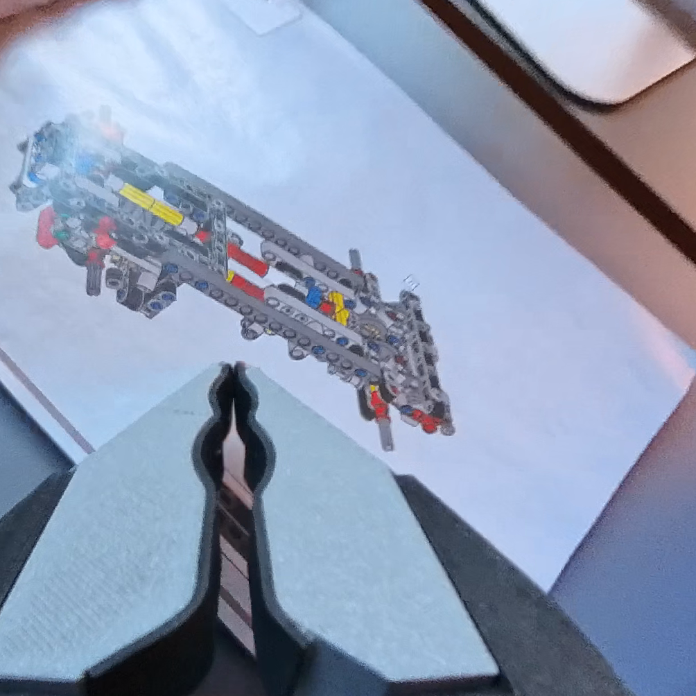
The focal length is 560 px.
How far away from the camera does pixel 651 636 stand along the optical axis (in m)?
0.187

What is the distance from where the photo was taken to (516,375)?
21.0 centimetres

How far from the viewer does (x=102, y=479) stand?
0.085 m

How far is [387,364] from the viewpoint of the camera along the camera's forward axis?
0.190 meters

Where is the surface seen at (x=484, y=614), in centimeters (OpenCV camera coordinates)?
(1.7, 3.5, 7.3)

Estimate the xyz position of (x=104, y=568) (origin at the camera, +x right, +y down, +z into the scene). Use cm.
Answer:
(-3.4, 3.1, 6.9)

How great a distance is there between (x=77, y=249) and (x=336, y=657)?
144mm

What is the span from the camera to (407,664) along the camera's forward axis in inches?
2.54

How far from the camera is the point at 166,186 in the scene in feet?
0.611

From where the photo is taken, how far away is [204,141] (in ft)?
0.661

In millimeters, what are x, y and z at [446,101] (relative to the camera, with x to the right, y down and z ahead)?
(36, -103, 269)

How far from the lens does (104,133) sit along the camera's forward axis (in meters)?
0.186

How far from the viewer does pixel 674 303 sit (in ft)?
0.873
